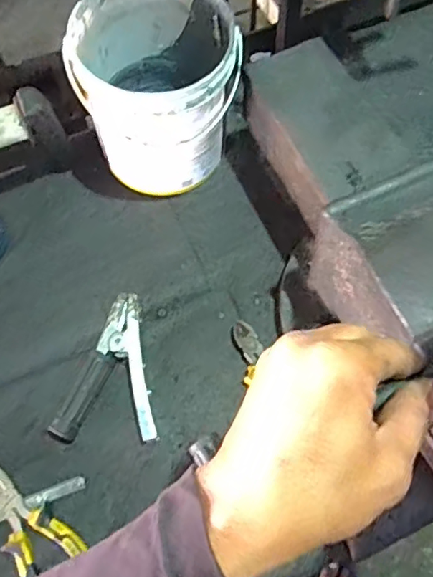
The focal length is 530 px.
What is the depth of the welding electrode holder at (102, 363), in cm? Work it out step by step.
Edges: (139, 302), (139, 438)
Real span ≈ 14.5 cm
Span in the image = 438 − 302 = 136 px
Depth = focal length × real span ÷ span in the image = 530 × 14.5 ÷ 136 = 56.5 cm
